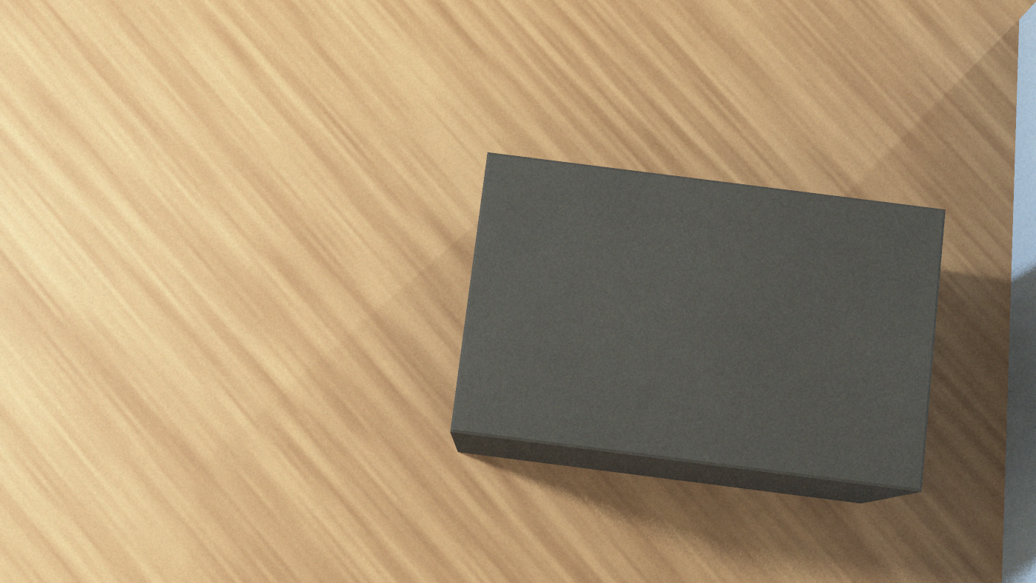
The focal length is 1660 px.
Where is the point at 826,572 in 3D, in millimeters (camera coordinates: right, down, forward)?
(103, 94, 556)

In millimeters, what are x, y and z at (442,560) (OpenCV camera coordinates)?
(-25, 90, 556)

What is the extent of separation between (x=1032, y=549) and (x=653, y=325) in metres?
0.149

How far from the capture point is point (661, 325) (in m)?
0.485

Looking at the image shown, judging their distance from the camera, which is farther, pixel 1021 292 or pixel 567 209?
pixel 1021 292

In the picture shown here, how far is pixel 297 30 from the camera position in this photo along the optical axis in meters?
0.586

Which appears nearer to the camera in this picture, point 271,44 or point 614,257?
point 614,257

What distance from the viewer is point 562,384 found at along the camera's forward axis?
0.481m

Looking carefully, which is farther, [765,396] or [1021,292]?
[1021,292]

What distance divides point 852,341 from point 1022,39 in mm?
163

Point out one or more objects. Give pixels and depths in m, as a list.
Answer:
- box [699, 331]: 0.484 m

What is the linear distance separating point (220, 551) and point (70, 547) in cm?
5.0

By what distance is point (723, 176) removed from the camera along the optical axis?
0.578 meters

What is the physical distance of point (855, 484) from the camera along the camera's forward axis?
483 mm

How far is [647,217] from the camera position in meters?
0.490

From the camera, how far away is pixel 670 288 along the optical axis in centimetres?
48.6

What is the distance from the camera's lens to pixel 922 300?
1.596 feet

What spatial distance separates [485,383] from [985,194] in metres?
0.206
